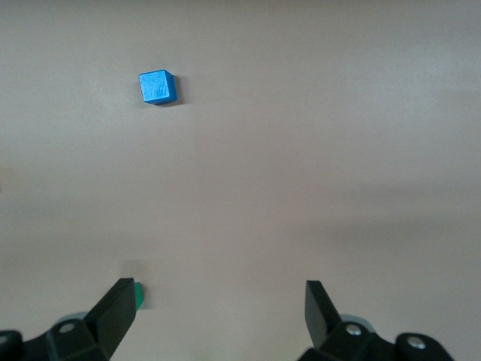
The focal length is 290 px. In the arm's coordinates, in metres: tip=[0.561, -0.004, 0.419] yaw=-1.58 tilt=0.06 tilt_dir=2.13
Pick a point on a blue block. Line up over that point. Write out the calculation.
Blue block: at (158, 86)
Spot straight below the gripper: (245, 180)
Error right in the image ≈ -0.150 m
Error up in the image ≈ 0.175 m
Image right, in the arm's axes = (cos(yaw), sin(yaw)) = (cos(-1.58), sin(-1.58)) = (-0.009, -1.000)
Image up, in the arm's axes = (-sin(yaw), cos(yaw)) = (1.000, -0.009)
Move = error right × image right + error up × image up = -0.150 × (-0.009, -1.000) + 0.175 × (1.000, -0.009) = (0.176, 0.148) m
New position = tip + move = (0.561, -0.004) + (0.176, 0.148) = (0.737, 0.144) m
Length of the move = √(0.176² + 0.148²) = 0.230 m
Lined up before moving (within 0.02 m)? 0.230 ≥ 0.02, so no
